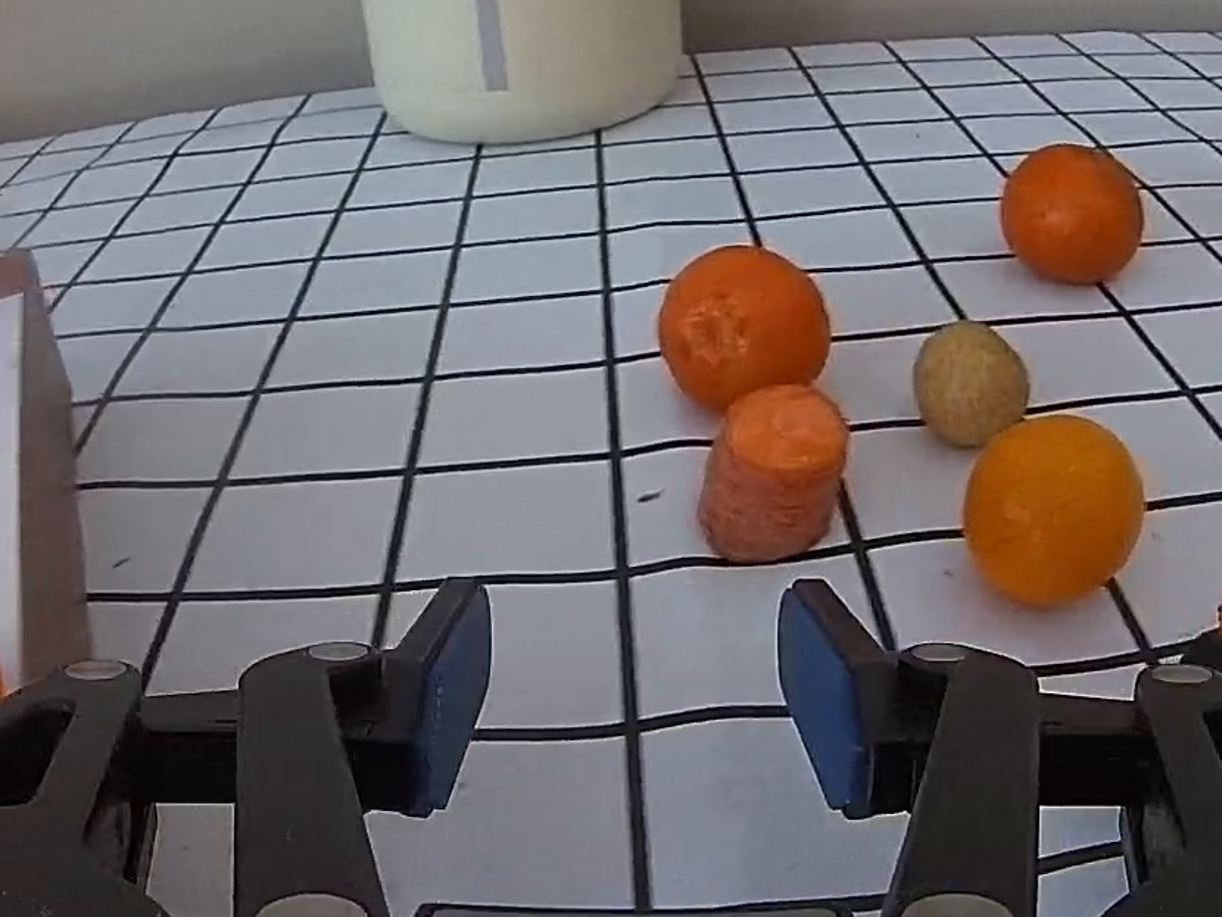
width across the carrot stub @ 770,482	2.5 cm
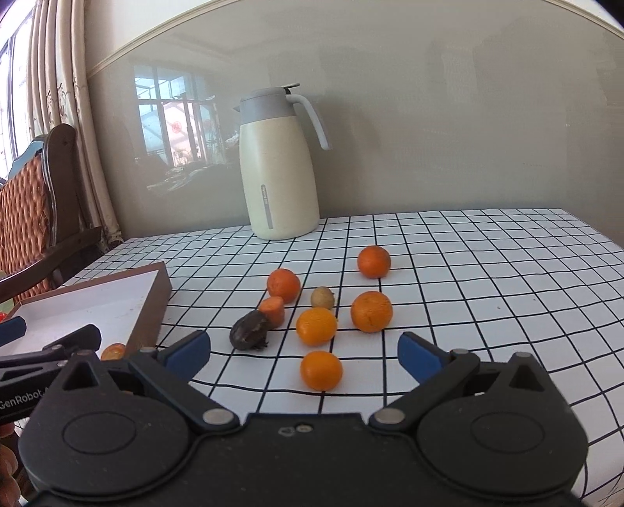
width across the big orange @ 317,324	3.6 cm
